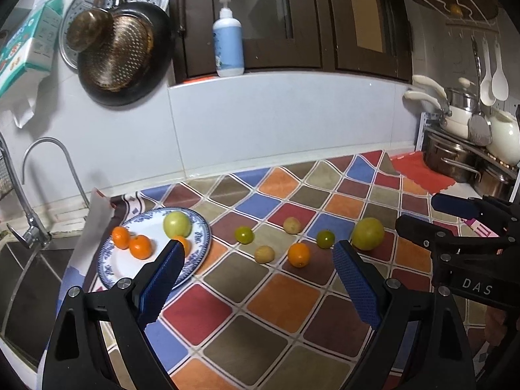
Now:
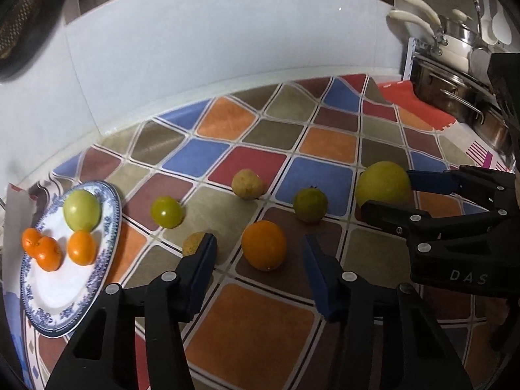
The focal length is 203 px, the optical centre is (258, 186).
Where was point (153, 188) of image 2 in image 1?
[229, 221]
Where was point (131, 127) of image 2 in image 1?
[213, 177]
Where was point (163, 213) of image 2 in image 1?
[242, 235]
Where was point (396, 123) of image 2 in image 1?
[398, 190]
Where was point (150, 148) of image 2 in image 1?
[225, 194]
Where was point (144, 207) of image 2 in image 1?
[224, 230]
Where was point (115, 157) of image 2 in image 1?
[197, 195]
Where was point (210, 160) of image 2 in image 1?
[269, 209]
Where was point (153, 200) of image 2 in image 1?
[231, 227]
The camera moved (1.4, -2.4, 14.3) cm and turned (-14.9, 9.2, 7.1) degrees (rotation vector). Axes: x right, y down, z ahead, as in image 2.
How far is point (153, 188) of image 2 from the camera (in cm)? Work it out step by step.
In image 1: (229, 221)
Lens distortion: too large to triangulate
Depth ≈ 20.7 cm
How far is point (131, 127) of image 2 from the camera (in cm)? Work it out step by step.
In image 1: (213, 177)
Lens distortion: too large to triangulate
Depth ≈ 24.1 cm
